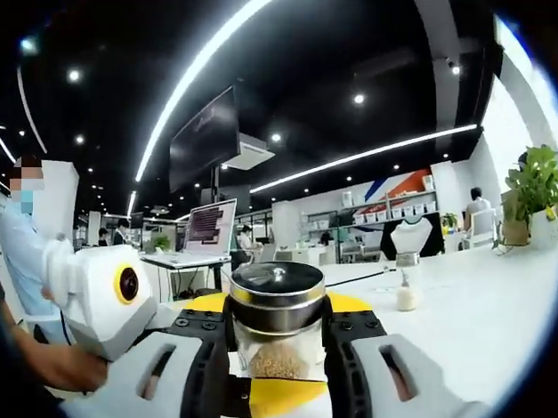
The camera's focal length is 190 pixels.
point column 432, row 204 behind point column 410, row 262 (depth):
3.20 meters
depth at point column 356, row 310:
0.08 meters
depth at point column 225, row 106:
0.69 meters
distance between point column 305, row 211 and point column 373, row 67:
4.49 meters
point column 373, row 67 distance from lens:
1.76 meters
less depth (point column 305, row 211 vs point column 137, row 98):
Point column 137, row 98
